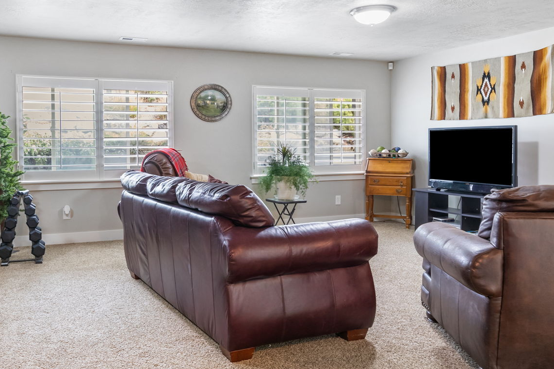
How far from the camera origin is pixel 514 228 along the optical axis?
2.38 m

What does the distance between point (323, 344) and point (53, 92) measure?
13.3 feet

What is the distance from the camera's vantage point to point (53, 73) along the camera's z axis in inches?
209

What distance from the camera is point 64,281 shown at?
13.2 feet

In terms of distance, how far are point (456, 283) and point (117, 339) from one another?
6.13 feet

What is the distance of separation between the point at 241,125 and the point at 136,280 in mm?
2912

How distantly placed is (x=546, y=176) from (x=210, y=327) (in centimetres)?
423

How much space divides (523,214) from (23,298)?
3.23 meters

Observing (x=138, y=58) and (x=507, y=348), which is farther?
(x=138, y=58)

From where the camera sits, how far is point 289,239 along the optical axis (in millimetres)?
2689

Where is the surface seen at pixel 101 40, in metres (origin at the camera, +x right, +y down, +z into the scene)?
(-1.98, -1.62, 5.45)

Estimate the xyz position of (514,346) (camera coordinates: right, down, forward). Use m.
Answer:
(1.03, 0.71, 2.46)

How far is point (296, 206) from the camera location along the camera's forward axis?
703 cm

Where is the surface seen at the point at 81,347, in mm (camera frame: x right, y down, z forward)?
(-1084, 899, 2765)

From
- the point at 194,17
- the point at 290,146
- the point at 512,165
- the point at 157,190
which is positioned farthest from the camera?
the point at 290,146

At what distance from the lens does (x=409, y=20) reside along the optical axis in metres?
4.91

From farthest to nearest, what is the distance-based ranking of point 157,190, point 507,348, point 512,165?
point 512,165 > point 157,190 > point 507,348

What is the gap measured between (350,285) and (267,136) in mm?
4003

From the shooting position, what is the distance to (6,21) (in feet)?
14.5

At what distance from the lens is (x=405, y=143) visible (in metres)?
7.39

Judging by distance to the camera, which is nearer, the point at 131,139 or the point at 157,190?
the point at 157,190

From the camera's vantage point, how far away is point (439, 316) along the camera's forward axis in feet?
10.1

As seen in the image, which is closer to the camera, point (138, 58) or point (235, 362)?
point (235, 362)
